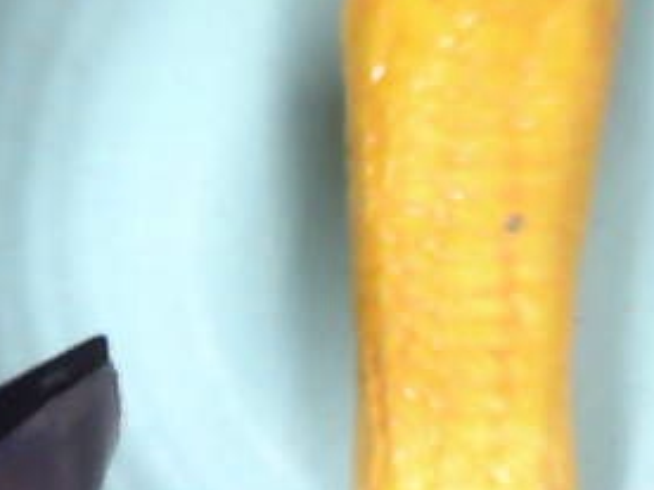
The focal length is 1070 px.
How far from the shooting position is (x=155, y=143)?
17.9 cm

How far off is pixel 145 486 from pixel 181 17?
78mm

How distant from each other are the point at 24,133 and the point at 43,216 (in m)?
0.014

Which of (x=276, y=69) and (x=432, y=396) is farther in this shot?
(x=276, y=69)

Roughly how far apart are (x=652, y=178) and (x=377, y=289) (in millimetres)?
55

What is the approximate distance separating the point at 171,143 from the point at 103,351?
0.058m

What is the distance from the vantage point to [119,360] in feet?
0.611

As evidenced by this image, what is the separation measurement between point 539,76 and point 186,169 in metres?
0.067

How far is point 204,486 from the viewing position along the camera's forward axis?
0.188 meters

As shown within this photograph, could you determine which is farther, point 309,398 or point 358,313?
point 309,398

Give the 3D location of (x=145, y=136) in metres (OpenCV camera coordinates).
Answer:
(-0.030, -0.018, 0.179)

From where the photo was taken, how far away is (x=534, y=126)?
0.454 ft

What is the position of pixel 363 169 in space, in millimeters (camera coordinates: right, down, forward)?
(5, -10, 146)

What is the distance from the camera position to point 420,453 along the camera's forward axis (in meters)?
0.149

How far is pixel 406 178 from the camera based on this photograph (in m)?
0.142

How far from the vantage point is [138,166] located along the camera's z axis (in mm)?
180

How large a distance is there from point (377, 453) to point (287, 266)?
40mm

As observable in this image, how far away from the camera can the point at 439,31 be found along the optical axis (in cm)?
13.8

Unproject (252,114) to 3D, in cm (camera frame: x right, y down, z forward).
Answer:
(-1.2, -2.2, 17.7)

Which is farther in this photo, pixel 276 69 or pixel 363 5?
pixel 276 69

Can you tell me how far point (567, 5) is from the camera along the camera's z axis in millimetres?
136
